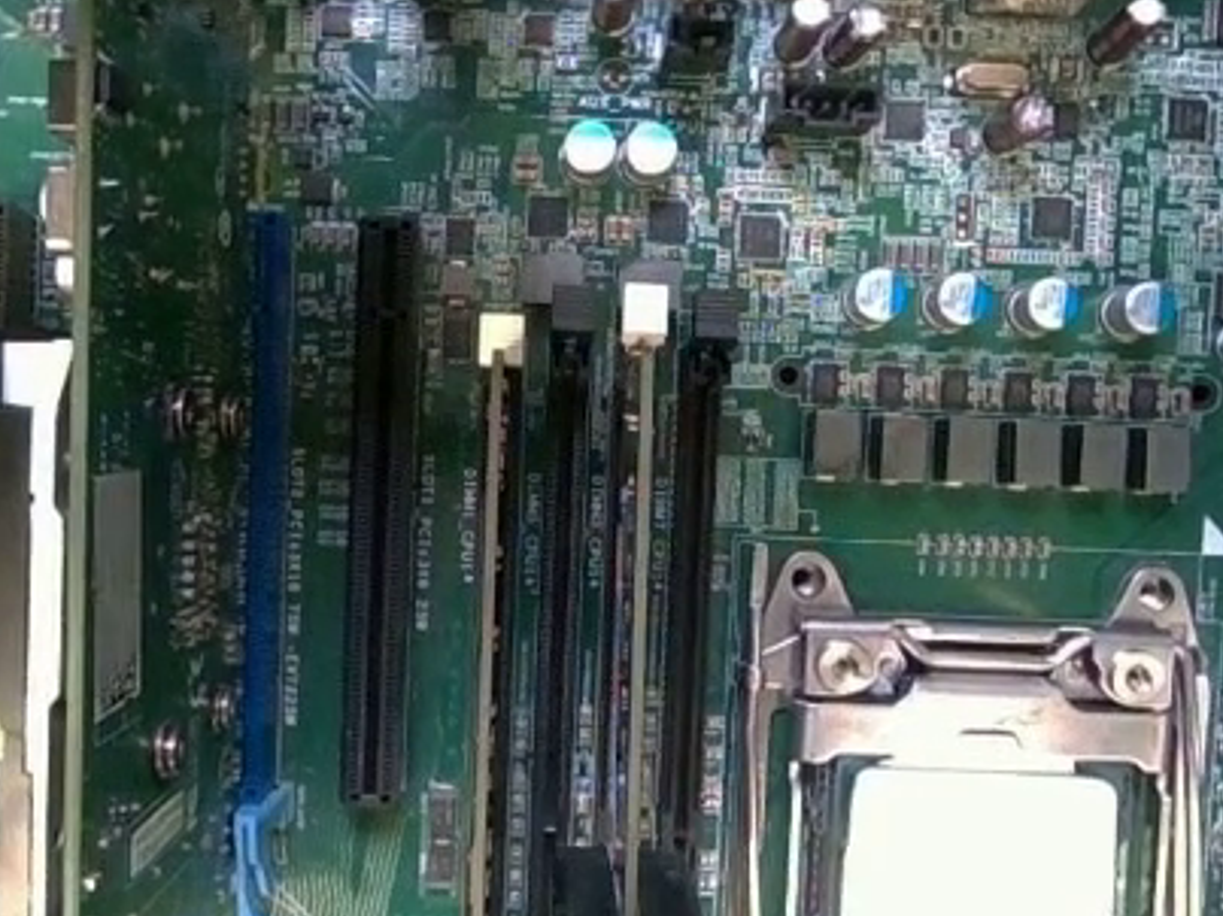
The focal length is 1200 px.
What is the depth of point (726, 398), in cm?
18.8
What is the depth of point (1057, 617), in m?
0.190
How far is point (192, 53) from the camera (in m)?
0.144
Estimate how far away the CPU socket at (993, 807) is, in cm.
19.3
